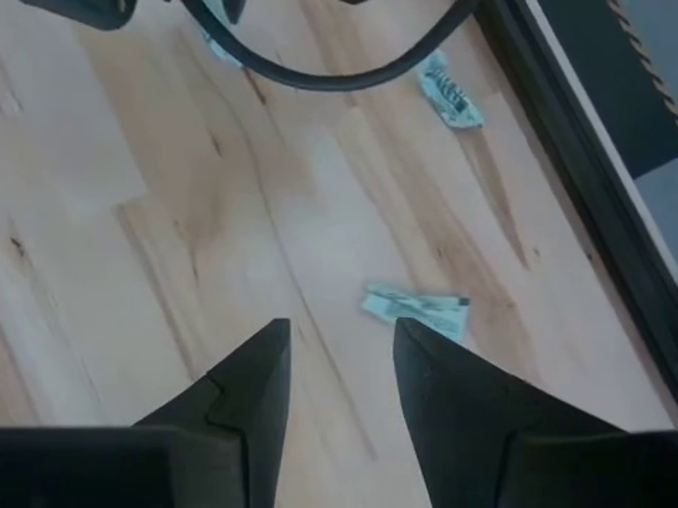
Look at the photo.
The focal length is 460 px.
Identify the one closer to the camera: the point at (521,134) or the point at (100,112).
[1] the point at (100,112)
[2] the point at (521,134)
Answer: 1
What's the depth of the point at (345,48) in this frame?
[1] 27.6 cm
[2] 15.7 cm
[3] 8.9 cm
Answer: 1
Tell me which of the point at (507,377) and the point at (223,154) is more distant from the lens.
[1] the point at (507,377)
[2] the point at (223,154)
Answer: 2
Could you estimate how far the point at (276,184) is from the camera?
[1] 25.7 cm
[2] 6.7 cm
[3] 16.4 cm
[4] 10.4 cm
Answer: 1
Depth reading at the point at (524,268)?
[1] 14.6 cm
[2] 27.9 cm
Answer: 2
